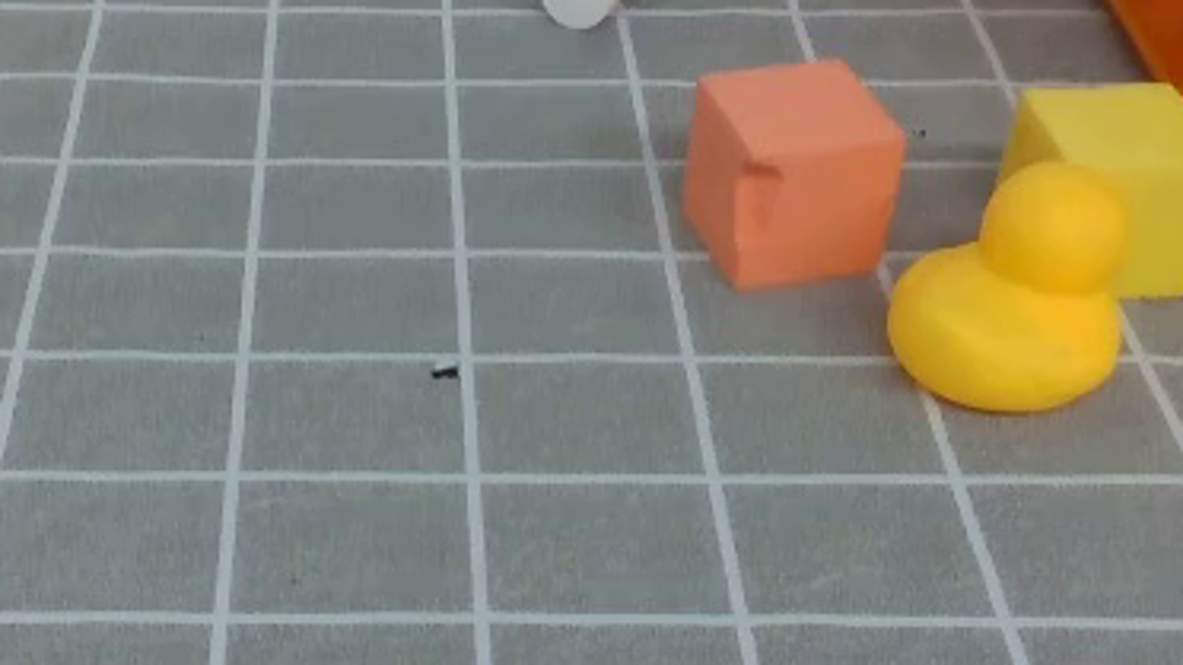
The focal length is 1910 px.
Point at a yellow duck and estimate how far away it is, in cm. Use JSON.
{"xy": [1003, 322], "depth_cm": 41.7}
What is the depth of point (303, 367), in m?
0.44
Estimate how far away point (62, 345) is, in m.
0.45
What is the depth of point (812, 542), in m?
0.40
